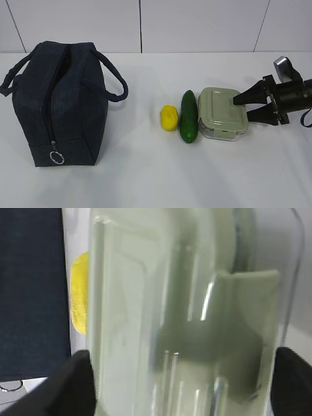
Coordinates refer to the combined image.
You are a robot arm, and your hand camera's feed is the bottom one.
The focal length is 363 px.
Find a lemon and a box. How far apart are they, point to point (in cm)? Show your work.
Lemon: at (79, 301), depth ≈ 24.7 cm
Box: at (168, 325), depth ≈ 9.7 cm
Difference across the image ≈ 6.7 cm
Depth difference = 24.7 - 9.7 = 15.0 cm
Total distance = √(difference across the image² + depth difference²) = √(6.7² + 15.0²) = 16.4 cm
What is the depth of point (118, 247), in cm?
12.1
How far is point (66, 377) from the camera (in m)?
0.10
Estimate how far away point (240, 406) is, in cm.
10.7
